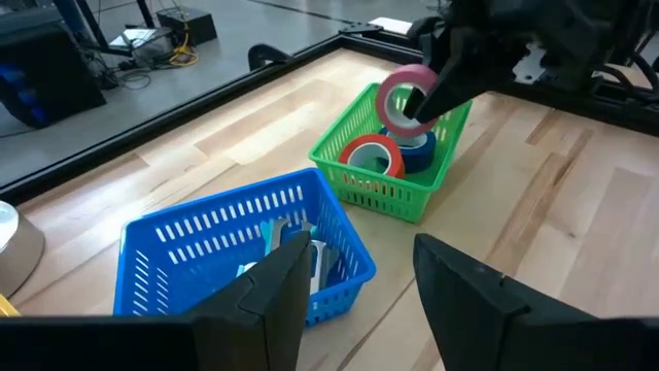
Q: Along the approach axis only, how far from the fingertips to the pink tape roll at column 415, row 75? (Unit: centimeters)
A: 19.9 cm forward.
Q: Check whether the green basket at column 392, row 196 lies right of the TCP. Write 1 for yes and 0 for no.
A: 1
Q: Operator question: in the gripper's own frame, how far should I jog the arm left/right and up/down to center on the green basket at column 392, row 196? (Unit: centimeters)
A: The alignment correction needed for the green basket at column 392, row 196 in the tool frame is 4.1 cm right and 4.9 cm down.
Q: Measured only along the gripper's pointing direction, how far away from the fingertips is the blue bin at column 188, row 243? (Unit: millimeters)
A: The blue bin at column 188, row 243 is 140 mm ahead.
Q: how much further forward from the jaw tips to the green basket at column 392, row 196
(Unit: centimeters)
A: That'd be 17.3 cm.
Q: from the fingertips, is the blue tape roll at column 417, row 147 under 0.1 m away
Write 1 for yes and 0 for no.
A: 0
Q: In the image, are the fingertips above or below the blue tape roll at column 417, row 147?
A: In the image, the fingertips are below the blue tape roll at column 417, row 147.
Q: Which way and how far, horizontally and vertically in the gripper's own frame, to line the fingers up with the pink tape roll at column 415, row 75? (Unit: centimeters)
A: The gripper should go 5.9 cm right and 4.9 cm up.
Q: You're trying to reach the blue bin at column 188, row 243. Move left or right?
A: From what I can see, left.
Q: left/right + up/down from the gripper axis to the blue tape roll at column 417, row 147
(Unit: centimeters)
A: To center the blue tape roll at column 417, row 147 on the tool axis, the gripper moves 7.5 cm right and 2.1 cm down.
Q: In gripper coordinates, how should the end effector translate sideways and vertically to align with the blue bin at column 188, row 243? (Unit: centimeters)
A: The sideways and vertical offset from the gripper's axis to the blue bin at column 188, row 243 is 12.7 cm left and 7.8 cm down.
